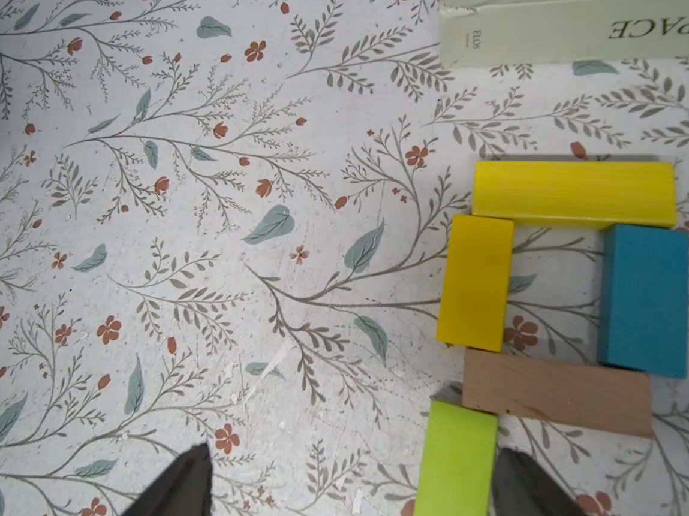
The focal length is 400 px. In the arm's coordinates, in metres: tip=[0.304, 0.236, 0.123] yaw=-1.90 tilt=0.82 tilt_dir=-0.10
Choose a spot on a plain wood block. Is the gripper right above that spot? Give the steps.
Plain wood block: at (556, 399)
Where the gripper would land: (412, 432)
Error right in the picture ≈ 0.066 m
Error up in the picture ≈ 0.015 m
Picture right, in the arm's axes = (cos(yaw), sin(yaw)) = (cos(-1.90), sin(-1.90)) = (-0.323, -0.946)
Picture up, in the arm's axes = (-sin(yaw), cos(yaw)) = (0.946, -0.323)
Move = error right × picture right + error up × picture up = 0.066 × (-0.323, -0.946) + 0.015 × (0.946, -0.323) = (-0.007, -0.067) m
Target = tip + move = (0.304, 0.236) + (-0.007, -0.067) = (0.297, 0.169) m
Distance to move = √((-0.007)² + (-0.067)²) = 0.067 m
Lined up (within 0.02 m)? 0.067 ≥ 0.02, so no
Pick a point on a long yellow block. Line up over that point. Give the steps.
Long yellow block: at (573, 194)
Where the gripper would land: (412, 432)
Error right in the picture ≈ 0.084 m
Error up in the picture ≈ 0.104 m
Picture right, in the arm's axes = (cos(yaw), sin(yaw)) = (cos(-1.90), sin(-1.90)) = (-0.323, -0.946)
Picture up, in the arm's axes = (-sin(yaw), cos(yaw)) = (0.946, -0.323)
Move = error right × picture right + error up × picture up = 0.084 × (-0.323, -0.946) + 0.104 × (0.946, -0.323) = (0.071, -0.113) m
Target = tip + move = (0.304, 0.236) + (0.071, -0.113) = (0.375, 0.123) m
Distance to move = √(0.071² + (-0.113)²) = 0.133 m
Lined up already (within 0.02 m)? 0.133 ≥ 0.02, so no
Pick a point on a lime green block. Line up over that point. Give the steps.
Lime green block: at (454, 489)
Where the gripper would land: (412, 432)
Error right in the picture ≈ 0.019 m
Error up in the picture ≈ -0.020 m
Picture right, in the arm's axes = (cos(yaw), sin(yaw)) = (cos(-1.90), sin(-1.90)) = (-0.323, -0.946)
Picture up, in the arm's axes = (-sin(yaw), cos(yaw)) = (0.946, -0.323)
Move = error right × picture right + error up × picture up = 0.019 × (-0.323, -0.946) + (-0.020) × (0.946, -0.323) = (-0.025, -0.012) m
Target = tip + move = (0.304, 0.236) + (-0.025, -0.012) = (0.279, 0.224) m
Distance to move = √((-0.025)² + (-0.012)²) = 0.028 m
Lined up already (within 0.02 m)? 0.028 ≥ 0.02, so no
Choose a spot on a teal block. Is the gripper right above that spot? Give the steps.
Teal block: at (644, 299)
Where the gripper would land: (412, 432)
Error right in the picture ≈ 0.106 m
Error up in the picture ≈ 0.054 m
Picture right, in the arm's axes = (cos(yaw), sin(yaw)) = (cos(-1.90), sin(-1.90)) = (-0.323, -0.946)
Picture up, in the arm's axes = (-sin(yaw), cos(yaw)) = (0.946, -0.323)
Move = error right × picture right + error up × picture up = 0.106 × (-0.323, -0.946) + 0.054 × (0.946, -0.323) = (0.017, -0.118) m
Target = tip + move = (0.304, 0.236) + (0.017, -0.118) = (0.321, 0.118) m
Distance to move = √(0.017² + (-0.118)²) = 0.119 m
Lined up (within 0.02 m)? 0.119 ≥ 0.02, so no
